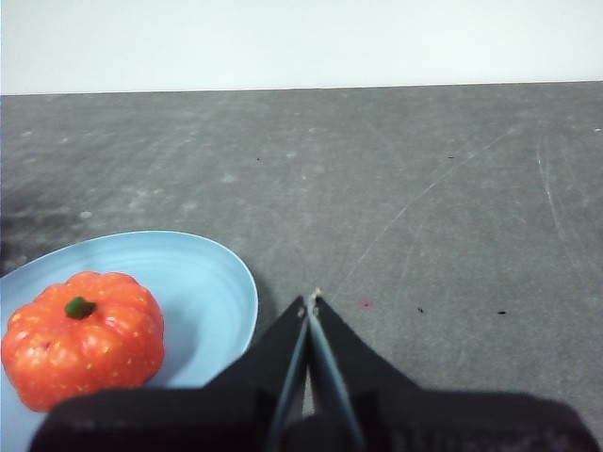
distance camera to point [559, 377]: 24.1 cm.
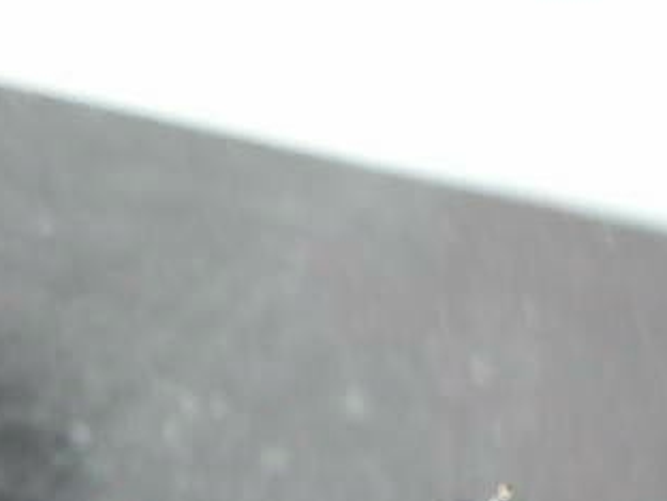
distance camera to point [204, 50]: 87.2 cm.
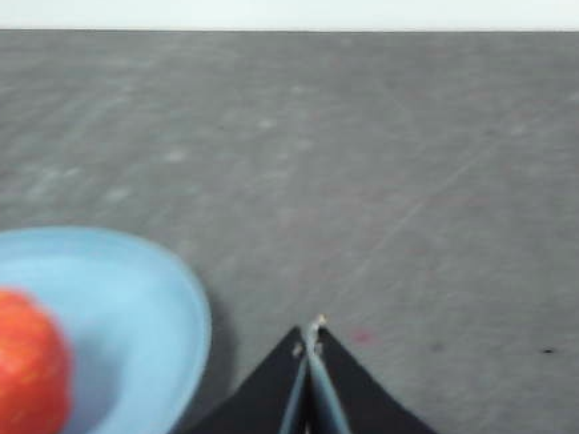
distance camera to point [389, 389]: 27.0 cm.
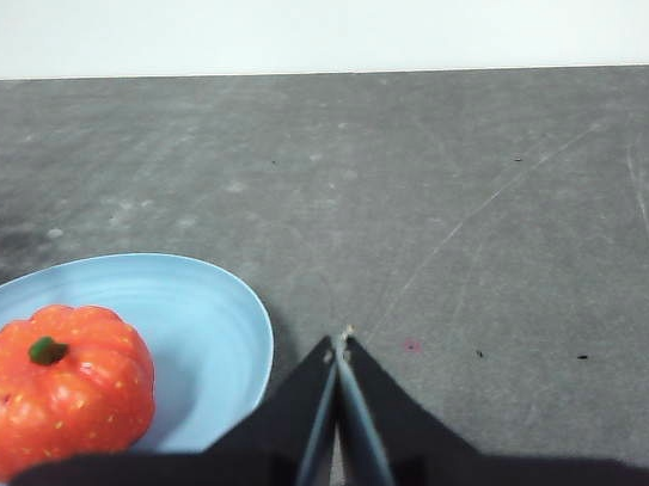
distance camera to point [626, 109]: 55.3 cm.
